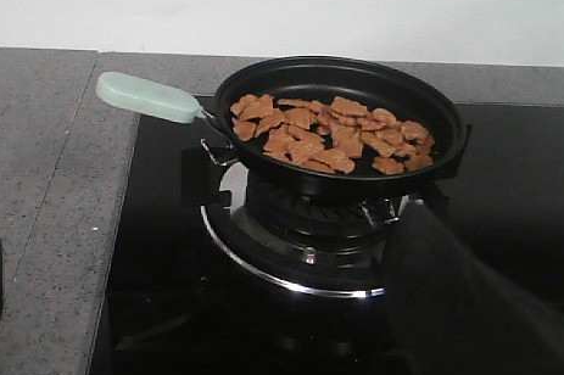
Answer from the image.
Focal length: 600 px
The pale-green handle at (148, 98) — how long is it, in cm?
About 6.7cm.
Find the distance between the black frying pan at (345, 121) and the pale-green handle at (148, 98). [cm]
About 14.0cm.
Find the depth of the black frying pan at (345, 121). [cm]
About 40.9cm.
